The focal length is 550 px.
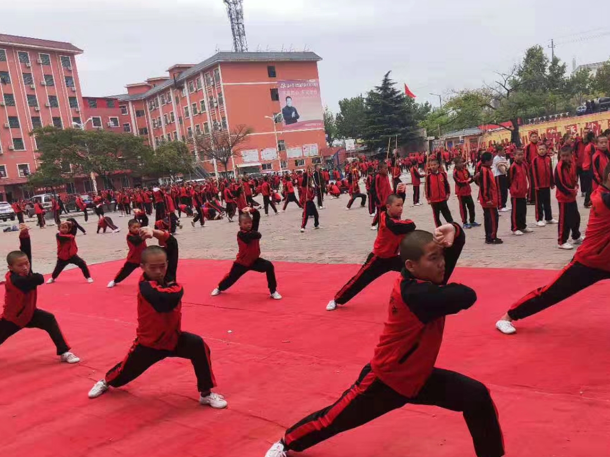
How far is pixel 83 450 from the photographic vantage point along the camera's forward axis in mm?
3691

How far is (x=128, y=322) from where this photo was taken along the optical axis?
7.14 meters

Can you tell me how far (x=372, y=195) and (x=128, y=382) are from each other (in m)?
11.4

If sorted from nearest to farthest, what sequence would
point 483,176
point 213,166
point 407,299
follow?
point 407,299
point 483,176
point 213,166

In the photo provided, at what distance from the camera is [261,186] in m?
22.2

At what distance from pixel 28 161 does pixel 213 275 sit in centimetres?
5291

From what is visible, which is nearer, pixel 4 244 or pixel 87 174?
pixel 4 244

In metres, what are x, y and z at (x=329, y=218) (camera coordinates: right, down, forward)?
(0.80, -0.32, 18.27)

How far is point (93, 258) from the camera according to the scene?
47.2 feet

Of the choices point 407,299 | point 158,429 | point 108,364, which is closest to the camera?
point 407,299

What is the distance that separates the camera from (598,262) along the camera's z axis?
447cm

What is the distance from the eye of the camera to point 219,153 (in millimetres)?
51556

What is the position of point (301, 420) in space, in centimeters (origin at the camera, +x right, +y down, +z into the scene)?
(-2, 120, 340)

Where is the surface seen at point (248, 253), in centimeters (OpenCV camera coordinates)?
(-77, 35, 762)

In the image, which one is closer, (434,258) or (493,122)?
(434,258)

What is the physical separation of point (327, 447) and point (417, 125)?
48269 mm

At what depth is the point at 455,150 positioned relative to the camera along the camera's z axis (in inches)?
1427

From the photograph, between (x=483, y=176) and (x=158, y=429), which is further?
(x=483, y=176)

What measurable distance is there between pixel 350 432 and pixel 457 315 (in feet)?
8.30

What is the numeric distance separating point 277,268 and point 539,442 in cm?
715

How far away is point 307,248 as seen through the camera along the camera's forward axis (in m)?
12.1

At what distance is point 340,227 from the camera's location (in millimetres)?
15327

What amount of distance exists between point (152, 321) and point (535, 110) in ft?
163
